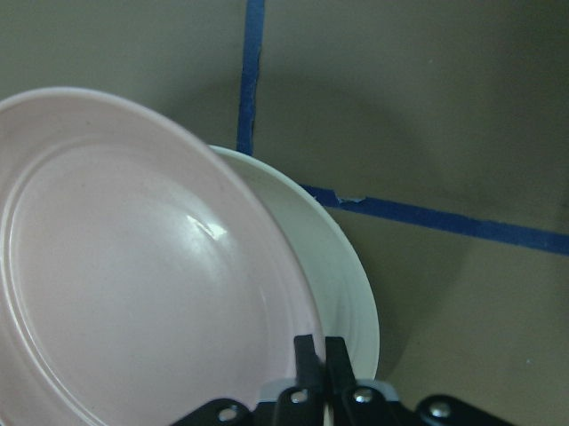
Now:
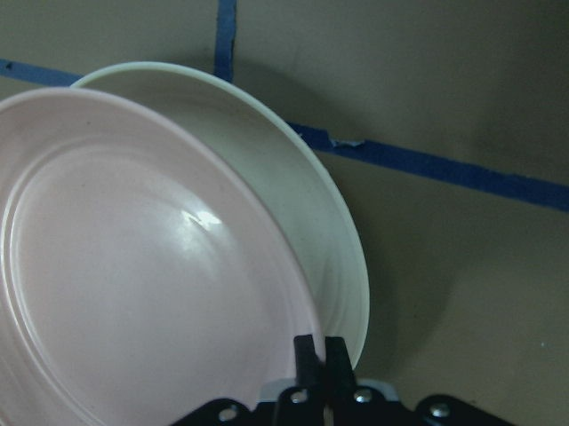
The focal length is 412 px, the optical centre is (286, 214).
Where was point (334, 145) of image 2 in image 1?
[340, 201]
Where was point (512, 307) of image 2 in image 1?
[499, 330]
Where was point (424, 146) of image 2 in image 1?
[415, 201]
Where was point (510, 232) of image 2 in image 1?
[491, 267]
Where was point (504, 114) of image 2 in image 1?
[477, 174]
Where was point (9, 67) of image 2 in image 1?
hidden
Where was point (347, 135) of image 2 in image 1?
[351, 193]
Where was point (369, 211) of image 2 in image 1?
[373, 255]
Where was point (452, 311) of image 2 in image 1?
[450, 336]
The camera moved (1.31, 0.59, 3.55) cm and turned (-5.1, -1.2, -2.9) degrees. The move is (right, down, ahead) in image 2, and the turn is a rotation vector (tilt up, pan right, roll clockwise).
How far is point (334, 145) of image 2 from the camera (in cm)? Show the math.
Same point in image 1: (340, 201)
Lens distortion: small
With the camera's turn undone = (340, 201) rotated by (5.1, 1.2, 2.9) degrees = (351, 167)
Disparity in y = 167 - 145 = 22 px
Pixels from centre = 167 - 214 = -47 px
Depth = (focal length · move down - pixels from centre · move ahead) / disparity = (412 · 0.59 - (-47) · 3.55) / 22 = (243.08 - (-166.85)) / 22 = 409.93 / 22 = 18.6 cm
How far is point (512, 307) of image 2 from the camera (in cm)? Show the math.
Same point in image 1: (499, 330)
Lens distortion: small
With the camera's turn undone = (499, 330) rotated by (5.1, 1.2, 2.9) degrees = (500, 303)
Disparity in x = 500 - 512 = -12 px
Pixels from centre = 500 - 286 = 214 px
Depth = (focal length · move right - pixels from centre · move ahead) / disparity = (412 · 1.31 - 214 · 3.55) / (-12) = (539.72 - 759.7) / (-12) = -219.98 / (-12) = 18.3 cm
